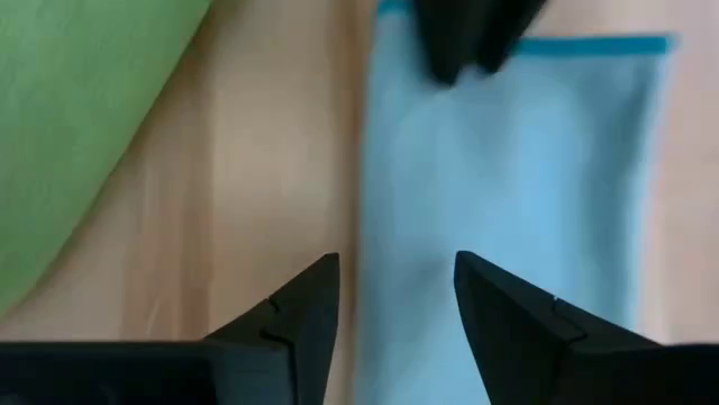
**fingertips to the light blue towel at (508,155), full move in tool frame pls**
right: 46mm; up: 24mm; forward: 43mm

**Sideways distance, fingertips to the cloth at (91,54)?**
left: 74mm

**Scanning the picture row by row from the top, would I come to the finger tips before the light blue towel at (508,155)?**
no

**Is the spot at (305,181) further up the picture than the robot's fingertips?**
yes

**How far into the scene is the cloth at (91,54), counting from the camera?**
85mm

